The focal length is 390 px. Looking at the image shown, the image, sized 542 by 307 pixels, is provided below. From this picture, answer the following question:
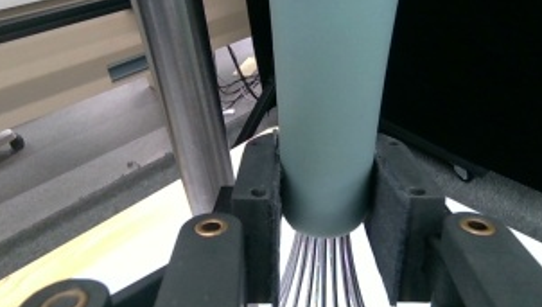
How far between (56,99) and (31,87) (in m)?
0.088

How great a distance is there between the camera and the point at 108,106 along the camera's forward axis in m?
2.067

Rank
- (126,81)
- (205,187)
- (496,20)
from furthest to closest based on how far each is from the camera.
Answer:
(126,81)
(496,20)
(205,187)

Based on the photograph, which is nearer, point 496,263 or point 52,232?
point 496,263

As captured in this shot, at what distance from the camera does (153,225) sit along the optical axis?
1.612 ft

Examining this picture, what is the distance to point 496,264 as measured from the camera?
6.0 cm

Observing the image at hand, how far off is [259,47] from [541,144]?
104.0cm

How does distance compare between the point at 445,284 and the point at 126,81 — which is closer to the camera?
the point at 445,284

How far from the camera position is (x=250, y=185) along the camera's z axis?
0.083 meters

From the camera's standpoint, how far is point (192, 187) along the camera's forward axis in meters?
0.122

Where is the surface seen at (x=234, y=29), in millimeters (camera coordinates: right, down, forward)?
(-160, -541, 1693)

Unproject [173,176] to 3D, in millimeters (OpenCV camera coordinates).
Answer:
(-388, 92, 1566)

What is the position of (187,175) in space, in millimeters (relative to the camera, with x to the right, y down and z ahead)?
(-27, 7, 130)

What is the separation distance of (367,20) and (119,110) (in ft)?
6.947

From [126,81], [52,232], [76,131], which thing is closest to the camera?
[52,232]

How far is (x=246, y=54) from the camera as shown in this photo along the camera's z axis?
217.9 cm

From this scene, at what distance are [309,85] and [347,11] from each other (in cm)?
1.6

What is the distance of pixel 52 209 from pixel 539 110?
1615 millimetres

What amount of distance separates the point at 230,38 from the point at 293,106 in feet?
5.581

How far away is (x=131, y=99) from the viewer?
6.914 ft

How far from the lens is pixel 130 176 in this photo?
5.186 ft

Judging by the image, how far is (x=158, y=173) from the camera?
1588 millimetres

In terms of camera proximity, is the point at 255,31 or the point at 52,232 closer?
the point at 52,232
